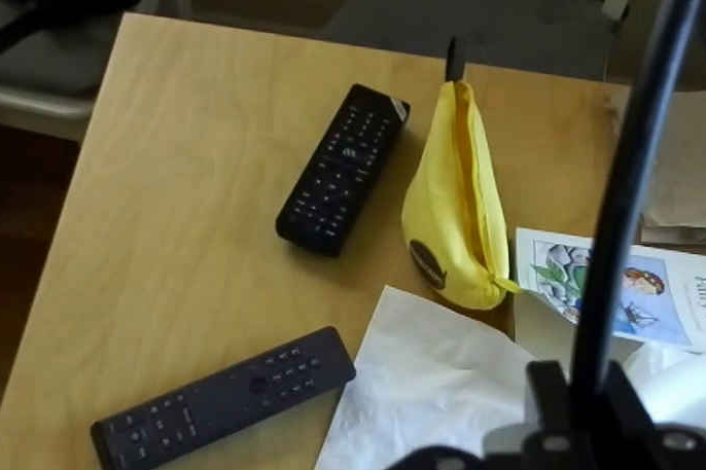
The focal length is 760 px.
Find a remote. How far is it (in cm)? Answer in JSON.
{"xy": [179, 422], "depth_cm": 50.4}
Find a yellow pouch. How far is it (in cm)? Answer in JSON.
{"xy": [454, 226], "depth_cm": 56.3}
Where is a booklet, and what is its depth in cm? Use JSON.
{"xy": [687, 309], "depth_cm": 59.4}
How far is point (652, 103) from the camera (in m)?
0.127
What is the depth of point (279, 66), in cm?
67.7
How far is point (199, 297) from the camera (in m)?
0.567
